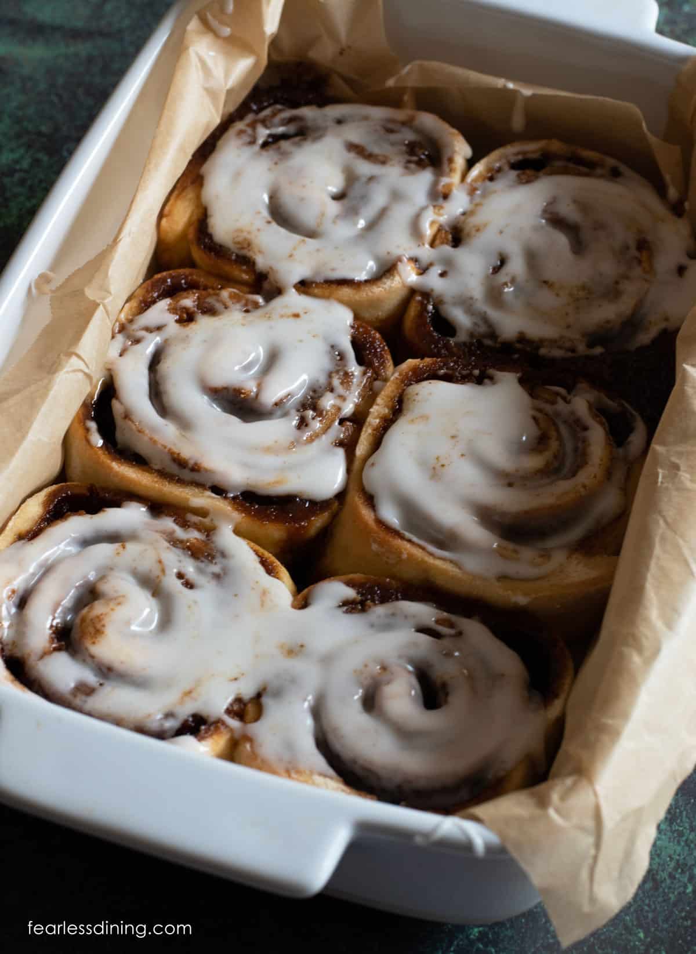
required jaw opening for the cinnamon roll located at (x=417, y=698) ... 8.3 centimeters
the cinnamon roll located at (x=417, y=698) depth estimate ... 46.6 centimeters
